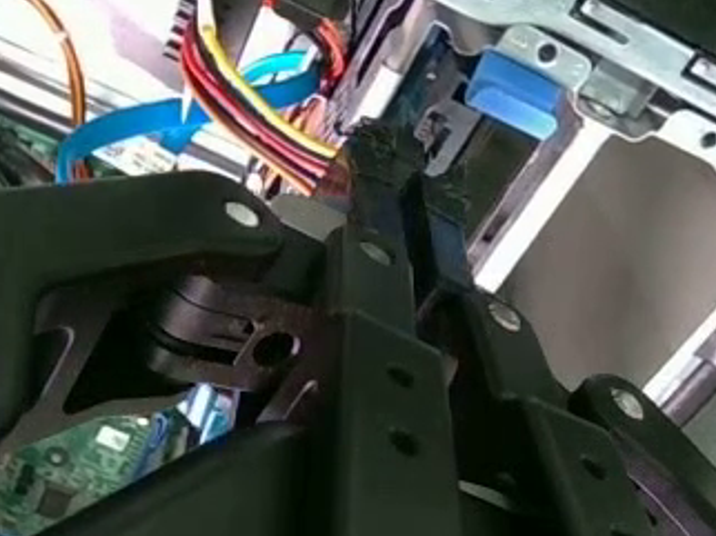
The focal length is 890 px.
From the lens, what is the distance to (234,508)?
2.99 inches

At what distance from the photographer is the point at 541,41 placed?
15.5 centimetres

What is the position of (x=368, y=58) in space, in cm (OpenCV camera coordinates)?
(0.2, -4.9, 20.7)

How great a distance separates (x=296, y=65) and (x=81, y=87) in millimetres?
93

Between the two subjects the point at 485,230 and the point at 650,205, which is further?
the point at 650,205

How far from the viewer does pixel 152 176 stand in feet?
0.353

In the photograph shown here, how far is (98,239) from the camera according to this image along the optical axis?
92 millimetres

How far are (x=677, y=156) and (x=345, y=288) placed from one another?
0.171 metres

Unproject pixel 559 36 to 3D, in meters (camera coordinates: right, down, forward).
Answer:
(0.035, -0.040, 0.154)

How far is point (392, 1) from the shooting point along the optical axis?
0.207 meters

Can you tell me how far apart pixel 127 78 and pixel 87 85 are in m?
0.015

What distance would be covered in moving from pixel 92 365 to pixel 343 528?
0.047 metres

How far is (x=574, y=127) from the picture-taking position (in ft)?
0.558

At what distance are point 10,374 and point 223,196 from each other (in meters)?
0.048

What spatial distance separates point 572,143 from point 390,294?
0.242 feet

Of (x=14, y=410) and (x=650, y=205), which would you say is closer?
(x=14, y=410)

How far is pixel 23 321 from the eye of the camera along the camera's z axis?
7.6 centimetres

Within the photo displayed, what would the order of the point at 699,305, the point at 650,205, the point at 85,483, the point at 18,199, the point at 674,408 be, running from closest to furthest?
the point at 18,199 → the point at 674,408 → the point at 699,305 → the point at 650,205 → the point at 85,483

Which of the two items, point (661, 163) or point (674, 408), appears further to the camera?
point (661, 163)

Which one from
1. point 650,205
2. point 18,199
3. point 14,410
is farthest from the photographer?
point 650,205

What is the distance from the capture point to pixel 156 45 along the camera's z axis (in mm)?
316

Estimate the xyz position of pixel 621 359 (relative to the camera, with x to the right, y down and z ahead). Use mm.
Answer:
(70, 24, 239)

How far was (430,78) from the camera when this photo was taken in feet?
0.565
